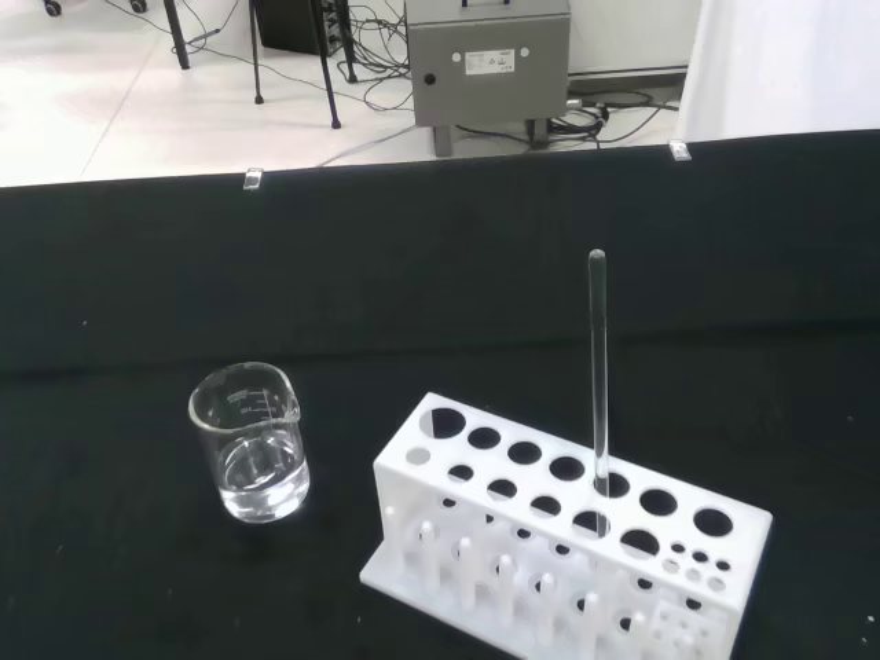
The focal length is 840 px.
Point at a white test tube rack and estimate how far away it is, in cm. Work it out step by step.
Pixel: (572, 543)
Opposite edges: (377, 490), (742, 618)
Apparent size = sqrt((742 - 377)^2 + (618 - 490)^2) = 387 px
Actual size: about 22.9 cm
Depth = focal length * actual size / apparent size = 840 * 22.9 / 387 = 49.7 cm
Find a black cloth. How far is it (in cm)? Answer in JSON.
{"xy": [413, 288], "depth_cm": 81.5}
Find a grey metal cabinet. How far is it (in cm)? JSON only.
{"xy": [491, 57], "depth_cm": 236.7}
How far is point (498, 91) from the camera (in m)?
2.428
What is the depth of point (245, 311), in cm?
79.7
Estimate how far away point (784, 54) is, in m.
1.421
